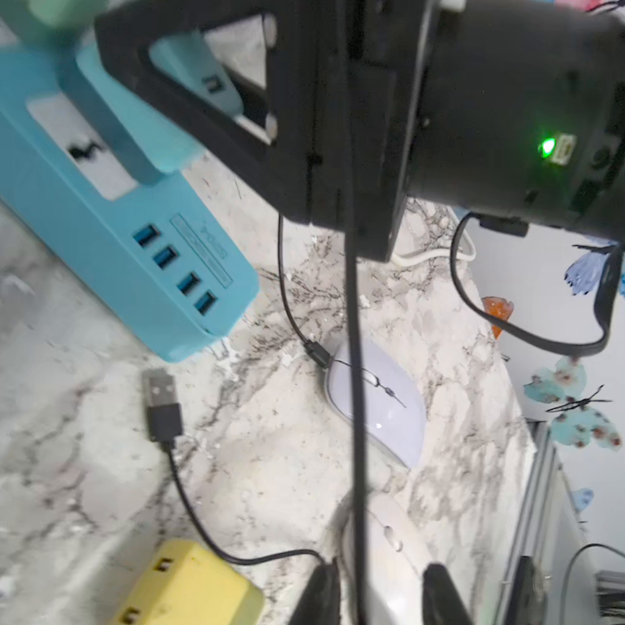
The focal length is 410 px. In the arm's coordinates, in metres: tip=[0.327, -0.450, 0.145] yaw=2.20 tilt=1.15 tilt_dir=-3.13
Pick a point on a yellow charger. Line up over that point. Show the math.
Yellow charger: at (182, 613)
Going straight down, the gripper lands at: (130, 554)
Error right in the picture ≈ 0.011 m
Error up in the picture ≈ -0.018 m
Picture right, in the arm's axes = (cos(yaw), sin(yaw)) = (cos(2.20), sin(2.20)) = (-0.589, 0.808)
Picture up, in the arm's axes = (-sin(yaw), cos(yaw)) = (-0.808, -0.589)
Move = error right * picture right + error up * picture up = 0.011 * (-0.589, 0.808) + (-0.018) * (-0.808, -0.589) = (0.008, 0.019) m
New position = tip + move = (0.327, -0.450) + (0.008, 0.019) = (0.335, -0.431) m
Length of the move = sqrt(0.008^2 + 0.019^2) = 0.021 m
Already lined up (within 0.02 m)? 0.021 >= 0.02, so no
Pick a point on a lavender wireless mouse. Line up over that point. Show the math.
Lavender wireless mouse: at (378, 405)
Going straight down, the gripper lands at: (130, 554)
Error right in the picture ≈ 0.131 m
Error up in the picture ≈ 0.079 m
Picture right, in the arm's axes = (cos(yaw), sin(yaw)) = (cos(2.20), sin(2.20)) = (-0.589, 0.808)
Picture up, in the arm's axes = (-sin(yaw), cos(yaw)) = (-0.808, -0.589)
Move = error right * picture right + error up * picture up = 0.131 * (-0.589, 0.808) + 0.079 * (-0.808, -0.589) = (-0.141, 0.059) m
New position = tip + move = (0.327, -0.450) + (-0.141, 0.059) = (0.186, -0.391) m
Length of the move = sqrt((-0.141)^2 + 0.059^2) = 0.153 m
Already lined up (within 0.02 m)? 0.153 >= 0.02, so no
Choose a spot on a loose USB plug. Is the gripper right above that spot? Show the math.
Loose USB plug: at (161, 399)
Going straight down, the gripper lands at: (130, 554)
Error right in the picture ≈ 0.000 m
Error up in the picture ≈ 0.059 m
Picture right, in the arm's axes = (cos(yaw), sin(yaw)) = (cos(2.20), sin(2.20)) = (-0.589, 0.808)
Picture up, in the arm's axes = (-sin(yaw), cos(yaw)) = (-0.808, -0.589)
Move = error right * picture right + error up * picture up = 0.000 * (-0.589, 0.808) + 0.059 * (-0.808, -0.589) = (-0.048, -0.035) m
New position = tip + move = (0.327, -0.450) + (-0.048, -0.035) = (0.279, -0.485) m
Length of the move = sqrt((-0.048)^2 + (-0.035)^2) = 0.059 m
Lined up (within 0.02 m)? 0.059 >= 0.02, so no
